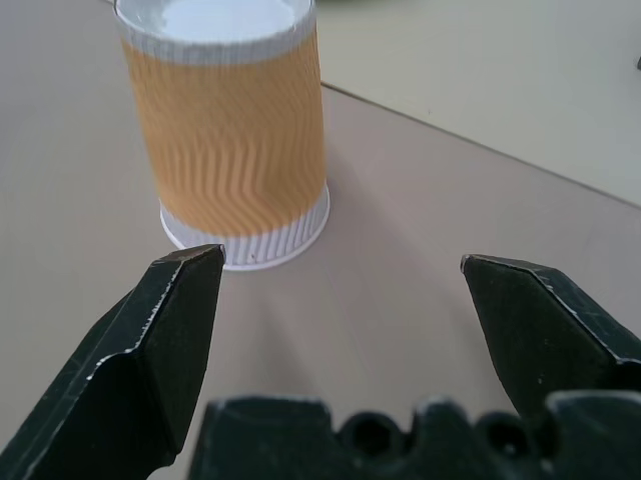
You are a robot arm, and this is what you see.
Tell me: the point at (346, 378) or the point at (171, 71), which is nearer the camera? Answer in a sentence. The point at (171, 71) is closer to the camera.
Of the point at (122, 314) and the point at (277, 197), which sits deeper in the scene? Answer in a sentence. I think the point at (277, 197).
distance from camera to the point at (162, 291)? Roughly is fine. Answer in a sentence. Its depth is about 7 cm.
